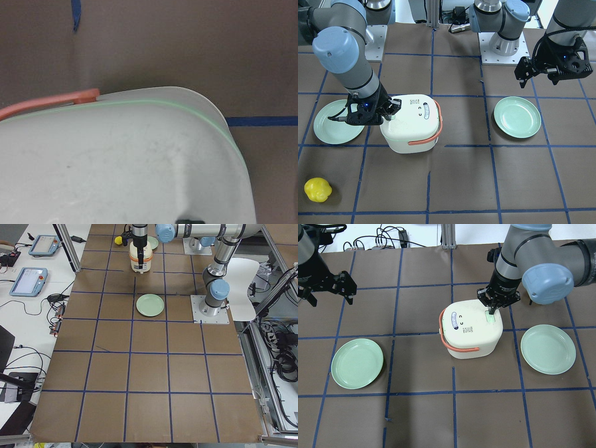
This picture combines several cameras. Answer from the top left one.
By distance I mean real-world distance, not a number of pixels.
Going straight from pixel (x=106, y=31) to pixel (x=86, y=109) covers 18 centimetres.
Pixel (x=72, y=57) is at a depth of 34 centimetres.
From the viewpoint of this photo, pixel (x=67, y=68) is 34 centimetres away.
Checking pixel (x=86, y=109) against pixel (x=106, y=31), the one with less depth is pixel (x=86, y=109).
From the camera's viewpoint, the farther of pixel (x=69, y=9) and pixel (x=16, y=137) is pixel (x=69, y=9).
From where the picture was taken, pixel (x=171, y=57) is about 32 centimetres away.
